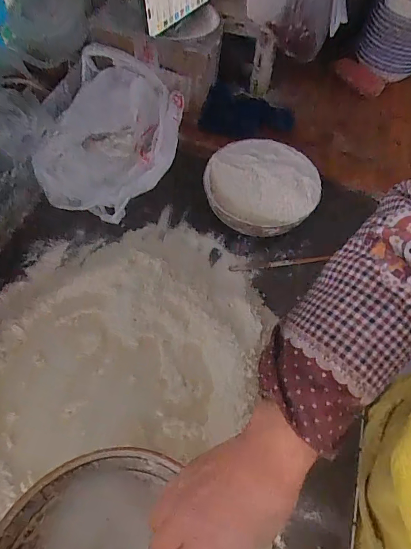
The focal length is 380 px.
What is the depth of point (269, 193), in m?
0.602
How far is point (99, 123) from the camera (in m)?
0.568
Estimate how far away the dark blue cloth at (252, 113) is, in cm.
72.9
